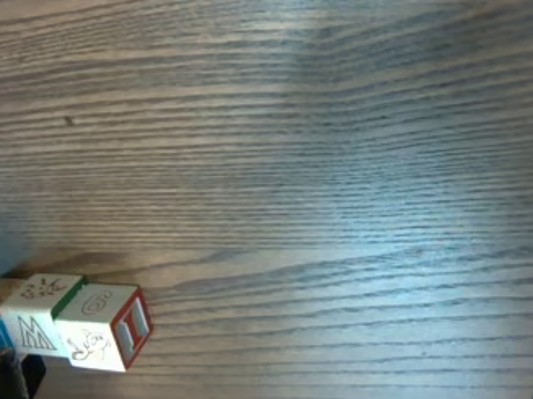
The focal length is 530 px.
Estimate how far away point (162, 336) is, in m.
0.277
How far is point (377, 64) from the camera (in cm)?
18.4
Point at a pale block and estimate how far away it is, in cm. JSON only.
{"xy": [39, 298], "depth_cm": 25.4}
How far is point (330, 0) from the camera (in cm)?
17.9
